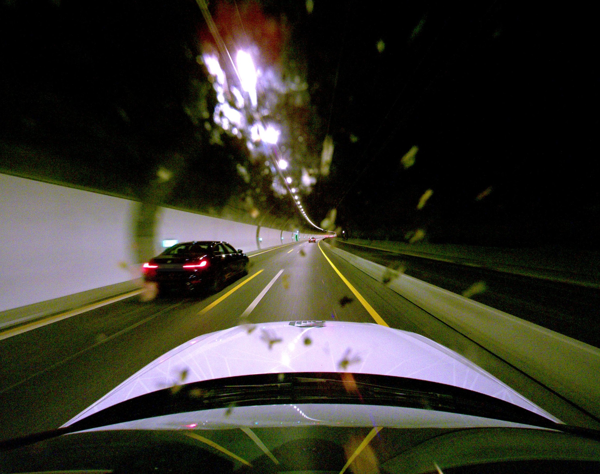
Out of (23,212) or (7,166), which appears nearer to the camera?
(7,166)

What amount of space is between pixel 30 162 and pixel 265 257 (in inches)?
528

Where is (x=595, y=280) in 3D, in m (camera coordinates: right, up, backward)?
(8.87, -1.34, -6.83)

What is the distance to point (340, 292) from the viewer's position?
6131 mm

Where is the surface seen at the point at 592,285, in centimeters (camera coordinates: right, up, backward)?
(840, -145, -655)

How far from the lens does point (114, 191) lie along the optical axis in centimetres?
768

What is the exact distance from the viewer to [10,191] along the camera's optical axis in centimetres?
516

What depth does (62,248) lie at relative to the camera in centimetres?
639

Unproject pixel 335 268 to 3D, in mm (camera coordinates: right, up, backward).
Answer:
(1467, -1552, -10633)

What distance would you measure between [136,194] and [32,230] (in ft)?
10.9

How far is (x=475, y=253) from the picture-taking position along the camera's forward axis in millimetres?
13040

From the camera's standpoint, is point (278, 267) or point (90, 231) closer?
point (90, 231)

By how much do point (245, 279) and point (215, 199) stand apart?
28.5 feet

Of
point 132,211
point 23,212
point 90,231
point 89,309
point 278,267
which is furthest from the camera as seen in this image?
point 278,267

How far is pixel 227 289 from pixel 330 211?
51406 mm

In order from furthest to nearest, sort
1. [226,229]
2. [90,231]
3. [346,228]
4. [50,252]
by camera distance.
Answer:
[346,228] → [226,229] → [90,231] → [50,252]

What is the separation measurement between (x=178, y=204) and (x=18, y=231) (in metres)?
6.18

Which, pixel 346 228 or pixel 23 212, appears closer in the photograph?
pixel 23 212

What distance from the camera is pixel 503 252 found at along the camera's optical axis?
36.9 ft

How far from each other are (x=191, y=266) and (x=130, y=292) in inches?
45.4

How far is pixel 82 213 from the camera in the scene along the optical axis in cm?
687

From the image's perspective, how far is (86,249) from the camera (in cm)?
705

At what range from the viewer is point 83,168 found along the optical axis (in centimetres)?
648
